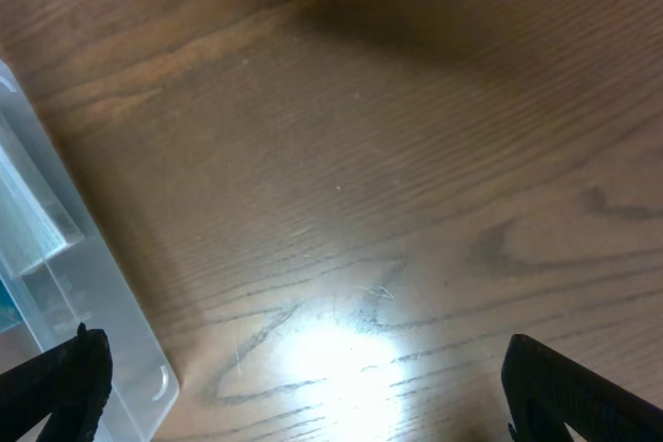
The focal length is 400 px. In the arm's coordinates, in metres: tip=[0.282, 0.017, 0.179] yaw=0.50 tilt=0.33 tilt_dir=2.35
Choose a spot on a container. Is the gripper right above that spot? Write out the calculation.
Container: at (3, 171)
Spot straight below the gripper: (333, 239)
Gap right in the picture ≈ -0.226 m
Gap up in the picture ≈ 0.048 m
Picture right, in the arm's axes = (cos(yaw), sin(yaw)) = (cos(0.50), sin(0.50)) = (0.878, 0.479)
Picture up, in the arm's axes = (-sin(yaw), cos(yaw)) = (-0.479, 0.878)
Move = gap right * picture right + gap up * picture up = -0.226 * (0.878, 0.479) + 0.048 * (-0.479, 0.878) = (-0.221, -0.066) m
Target = tip + move = (0.282, 0.017) + (-0.221, -0.066) = (0.061, -0.049) m
Length of the move = sqrt((-0.221)^2 + (-0.066)^2) = 0.231 m
Lined up (within 0.02 m)? 0.231 >= 0.02, so no
